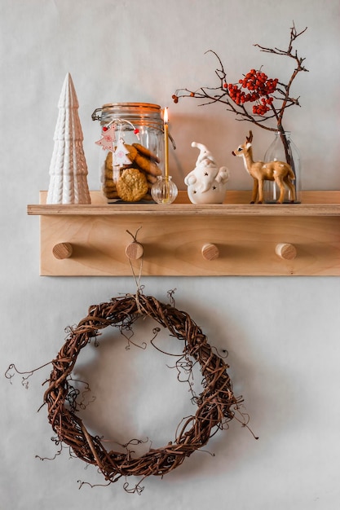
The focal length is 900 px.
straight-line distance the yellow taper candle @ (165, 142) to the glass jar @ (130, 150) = 0.07 m.
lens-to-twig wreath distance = 1.53 m.
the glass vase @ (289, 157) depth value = 1.44 m.
